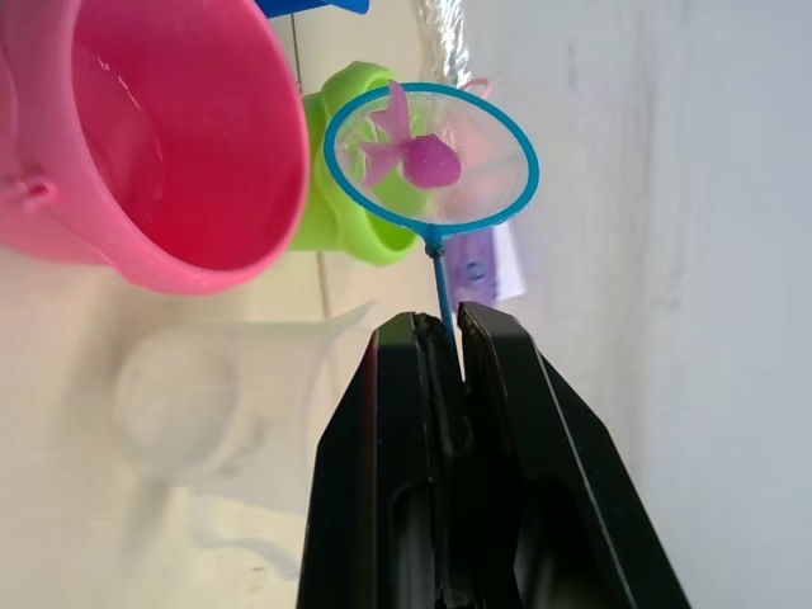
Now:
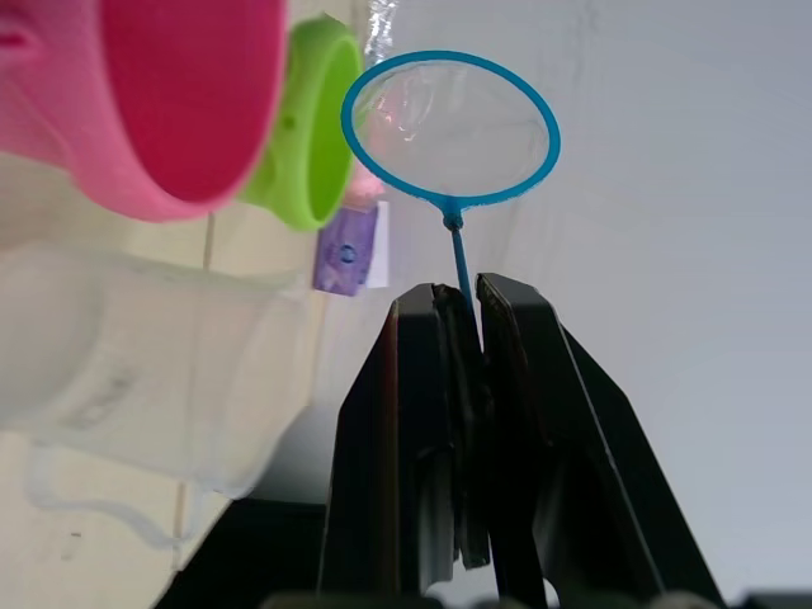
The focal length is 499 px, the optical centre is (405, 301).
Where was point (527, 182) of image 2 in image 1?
moved
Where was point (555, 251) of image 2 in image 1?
[693, 199]
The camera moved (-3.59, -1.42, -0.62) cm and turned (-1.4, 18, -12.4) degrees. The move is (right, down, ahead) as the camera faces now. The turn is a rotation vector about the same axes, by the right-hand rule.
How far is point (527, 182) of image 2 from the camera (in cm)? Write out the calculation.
Same point in image 1: it moved, so can't triangulate
Estimated depth ≈ 15.7 cm
